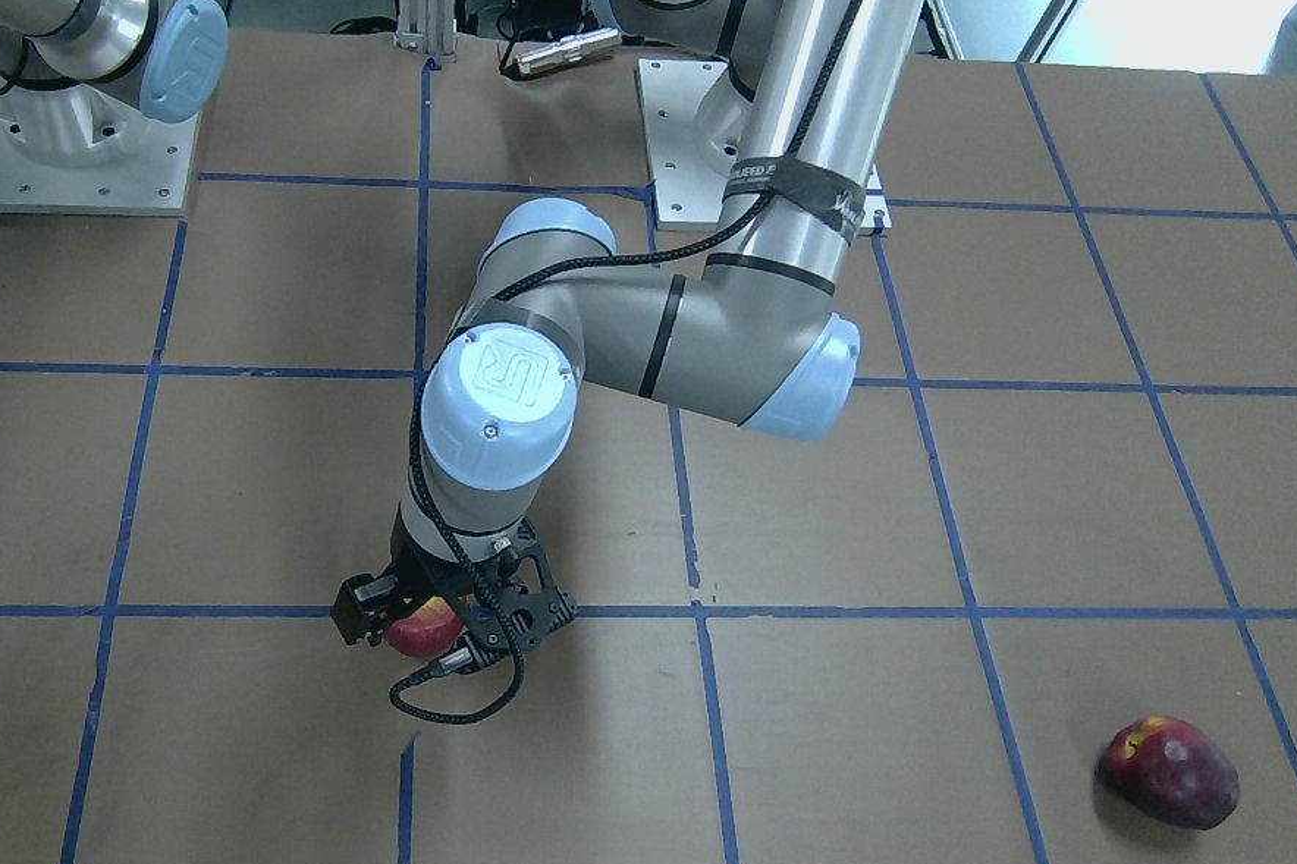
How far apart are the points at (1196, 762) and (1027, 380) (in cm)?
39.0
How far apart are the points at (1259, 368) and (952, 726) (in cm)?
53.7
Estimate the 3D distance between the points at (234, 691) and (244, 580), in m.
0.096
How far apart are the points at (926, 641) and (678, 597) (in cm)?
21.0
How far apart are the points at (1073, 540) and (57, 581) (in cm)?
88.2
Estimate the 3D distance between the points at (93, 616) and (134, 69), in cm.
45.9
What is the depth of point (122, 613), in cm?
84.0
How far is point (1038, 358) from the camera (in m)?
1.014
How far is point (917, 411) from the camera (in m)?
0.980
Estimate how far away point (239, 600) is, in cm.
85.5
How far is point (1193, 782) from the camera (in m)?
0.744
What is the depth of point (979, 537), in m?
0.910
